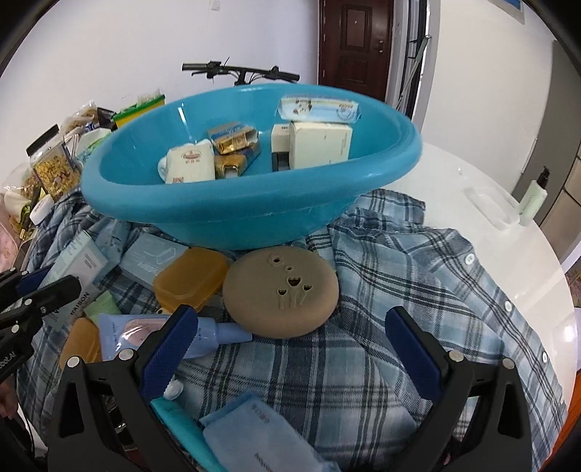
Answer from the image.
[request] Who's farther from the camera here, the surface at x=260, y=333 or the surface at x=190, y=334?
[reply] the surface at x=260, y=333
[request] Who's farther from the camera here, the surface at x=179, y=167 or the tan round case at x=281, y=292?
[reply] the surface at x=179, y=167
[request] Who's farther from the camera here, the surface at x=461, y=304 or the surface at x=315, y=179?
[reply] the surface at x=461, y=304
[request] Who's farther from the camera here, the surface at x=177, y=247 or the surface at x=176, y=206?
[reply] the surface at x=177, y=247
[request] how far apart the tan round case at x=281, y=292 and the surface at x=179, y=167
A rough figure will do.
[reply] approximately 176 mm
